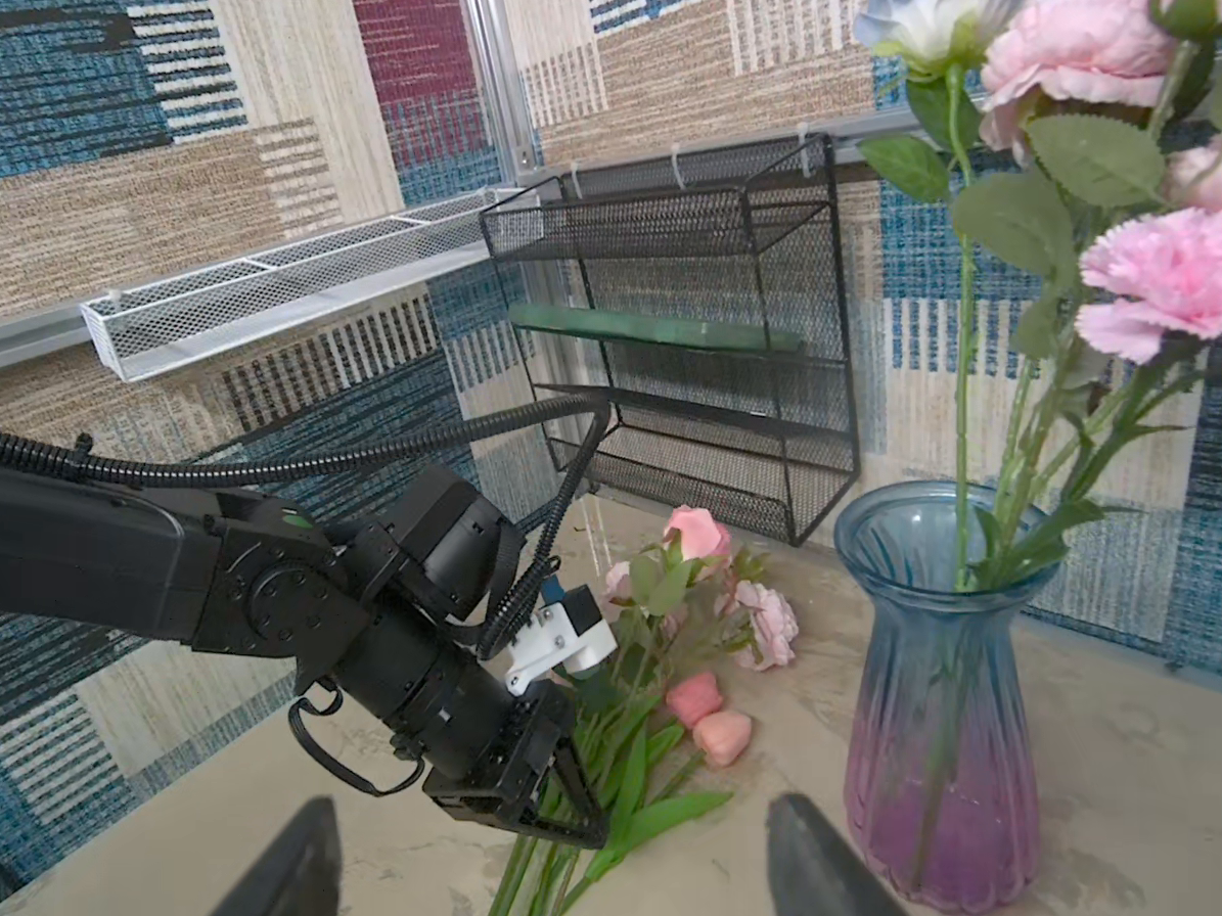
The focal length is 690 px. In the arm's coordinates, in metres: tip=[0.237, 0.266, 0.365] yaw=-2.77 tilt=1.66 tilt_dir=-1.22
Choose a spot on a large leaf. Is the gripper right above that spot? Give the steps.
Large leaf: pixel (1101, 157)
Going straight down, the gripper lands: below the picture
Offset right in the picture ≈ 0.228 m
Offset up in the picture ≈ 0.224 m
Picture right, in the arm's axes = (cos(yaw), sin(yaw)) = (cos(-2.77), sin(-2.77)) = (-0.932, -0.363)
Picture up, in the arm's axes = (-sin(yaw), cos(yaw)) = (0.363, -0.932)
Move = offset right × picture right + offset up × picture up = 0.228 × (-0.932, -0.363) + 0.224 × (0.363, -0.932) = (-0.131, -0.292) m
Target = tip + move = (0.237, 0.266) + (-0.131, -0.292) = (0.106, -0.026) m
Distance to move = √((-0.131)² + (-0.292)²) = 0.320 m
Lined up (within 0.02 m)? 0.320 ≥ 0.02, so no
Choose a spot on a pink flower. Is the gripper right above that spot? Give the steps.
Pink flower: pixel (1081, 46)
Going straight down, the gripper lands: below the picture
Offset right in the picture ≈ 0.233 m
Offset up in the picture ≈ 0.244 m
Picture right, in the arm's axes = (cos(yaw), sin(yaw)) = (cos(-2.77), sin(-2.77)) = (-0.932, -0.363)
Picture up, in the arm's axes = (-sin(yaw), cos(yaw)) = (0.363, -0.932)
Move = offset right × picture right + offset up × picture up = 0.233 × (-0.932, -0.363) + 0.244 × (0.363, -0.932) = (-0.129, -0.312) m
Target = tip + move = (0.237, 0.266) + (-0.129, -0.312) = (0.108, -0.046) m
Distance to move = √((-0.129)² + (-0.312)²) = 0.338 m
Lined up (within 0.02 m)? 0.338 ≥ 0.02, so no
